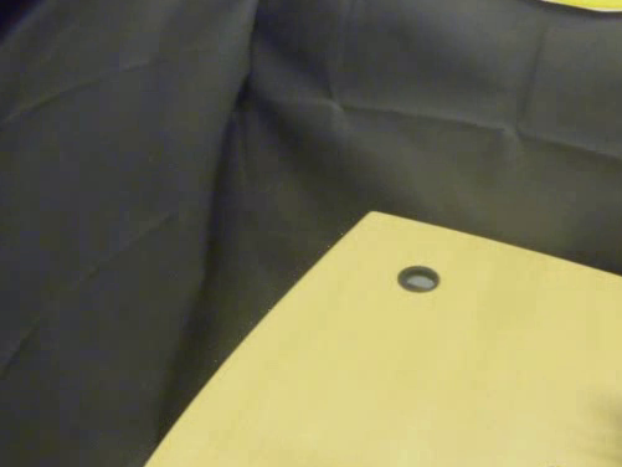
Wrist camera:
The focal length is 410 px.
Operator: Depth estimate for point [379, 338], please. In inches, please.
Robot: 18.1in
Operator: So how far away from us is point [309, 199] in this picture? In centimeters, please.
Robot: 92.3cm
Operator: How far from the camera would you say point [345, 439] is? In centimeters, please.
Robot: 34.7cm
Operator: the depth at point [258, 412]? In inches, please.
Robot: 15.3in
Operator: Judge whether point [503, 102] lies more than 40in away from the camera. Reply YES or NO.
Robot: NO
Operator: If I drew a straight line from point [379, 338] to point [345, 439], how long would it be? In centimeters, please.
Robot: 15.2cm
